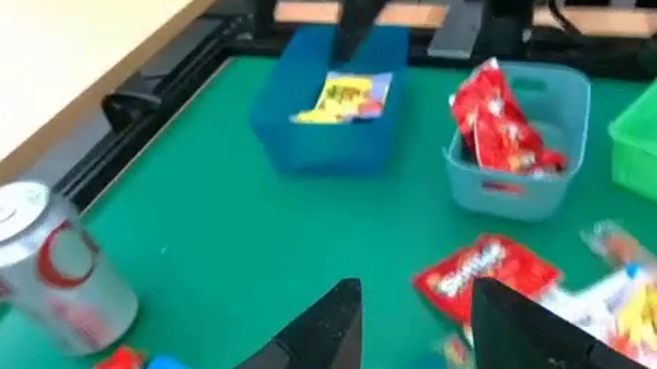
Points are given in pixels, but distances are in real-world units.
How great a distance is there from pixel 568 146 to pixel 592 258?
11.6 cm

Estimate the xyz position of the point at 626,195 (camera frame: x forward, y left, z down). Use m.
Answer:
(0.390, -0.247, 0.009)

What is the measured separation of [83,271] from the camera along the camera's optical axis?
1.055 feet

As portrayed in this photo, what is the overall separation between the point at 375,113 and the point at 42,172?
36.8 cm

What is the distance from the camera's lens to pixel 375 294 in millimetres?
360

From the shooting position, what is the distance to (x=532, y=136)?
1.437ft

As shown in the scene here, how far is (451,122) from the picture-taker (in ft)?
1.633

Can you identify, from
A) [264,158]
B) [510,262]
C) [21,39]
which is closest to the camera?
[510,262]

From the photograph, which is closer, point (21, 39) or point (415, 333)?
point (415, 333)

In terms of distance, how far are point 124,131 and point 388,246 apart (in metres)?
0.332

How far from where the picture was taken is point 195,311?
14.82 inches

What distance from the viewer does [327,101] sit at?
0.539m

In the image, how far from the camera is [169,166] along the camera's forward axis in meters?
0.518

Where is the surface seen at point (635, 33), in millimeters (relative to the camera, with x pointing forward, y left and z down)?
(561, -359, -176)

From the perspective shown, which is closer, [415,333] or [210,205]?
[415,333]

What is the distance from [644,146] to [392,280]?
0.214m

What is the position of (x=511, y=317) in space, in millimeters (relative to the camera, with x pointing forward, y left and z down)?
(79, -31, 22)

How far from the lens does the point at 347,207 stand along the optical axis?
433mm

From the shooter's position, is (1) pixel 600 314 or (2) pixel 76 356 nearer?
(1) pixel 600 314

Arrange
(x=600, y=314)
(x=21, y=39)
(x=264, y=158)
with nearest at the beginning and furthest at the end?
(x=600, y=314) → (x=264, y=158) → (x=21, y=39)

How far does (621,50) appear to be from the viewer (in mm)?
506

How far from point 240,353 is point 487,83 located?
320mm

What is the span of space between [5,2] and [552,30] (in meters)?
0.895
